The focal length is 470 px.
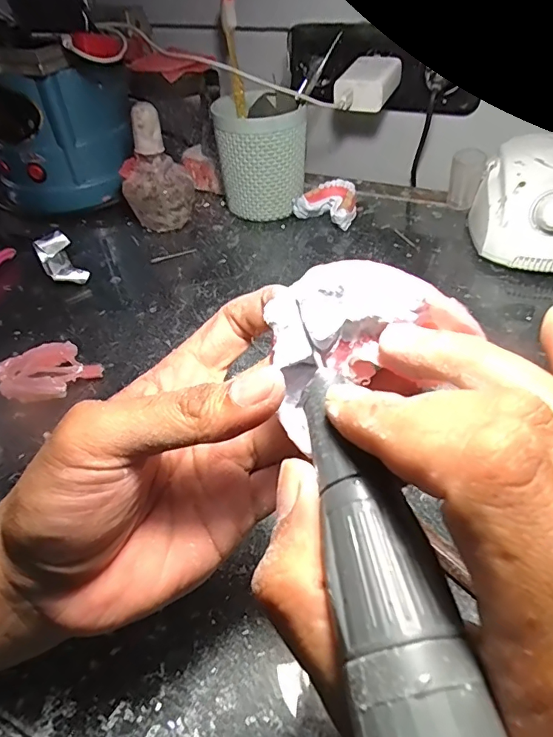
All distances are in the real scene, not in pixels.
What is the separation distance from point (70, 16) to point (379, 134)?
1.357 feet

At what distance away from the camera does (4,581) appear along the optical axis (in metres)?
0.16

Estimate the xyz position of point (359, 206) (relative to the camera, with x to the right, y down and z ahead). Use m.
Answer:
(0.093, -0.182, 0.535)

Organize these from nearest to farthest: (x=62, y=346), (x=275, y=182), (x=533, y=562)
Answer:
(x=533, y=562)
(x=62, y=346)
(x=275, y=182)

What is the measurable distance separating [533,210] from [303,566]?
16.07 inches

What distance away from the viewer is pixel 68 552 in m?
0.15

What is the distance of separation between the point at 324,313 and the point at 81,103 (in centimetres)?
49.2

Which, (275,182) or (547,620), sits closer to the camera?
(547,620)

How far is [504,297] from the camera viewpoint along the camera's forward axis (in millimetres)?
413

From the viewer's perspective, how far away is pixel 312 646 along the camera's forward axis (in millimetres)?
107

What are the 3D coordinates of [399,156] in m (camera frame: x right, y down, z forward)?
(0.148, -0.255, 0.568)

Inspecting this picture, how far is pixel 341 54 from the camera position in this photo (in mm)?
523

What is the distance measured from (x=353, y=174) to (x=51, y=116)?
1.155 ft

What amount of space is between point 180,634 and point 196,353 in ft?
0.46

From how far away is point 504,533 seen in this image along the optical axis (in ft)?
0.26

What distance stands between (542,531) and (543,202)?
0.40 meters

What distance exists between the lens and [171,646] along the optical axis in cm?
22.8

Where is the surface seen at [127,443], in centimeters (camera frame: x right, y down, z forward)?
(-4.7, 2.4, 14.9)

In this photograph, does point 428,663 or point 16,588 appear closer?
point 428,663

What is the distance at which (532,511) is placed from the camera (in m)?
0.08

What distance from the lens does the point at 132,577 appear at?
6.69 inches

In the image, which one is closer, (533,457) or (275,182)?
(533,457)

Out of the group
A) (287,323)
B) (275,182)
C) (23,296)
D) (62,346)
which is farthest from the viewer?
(275,182)
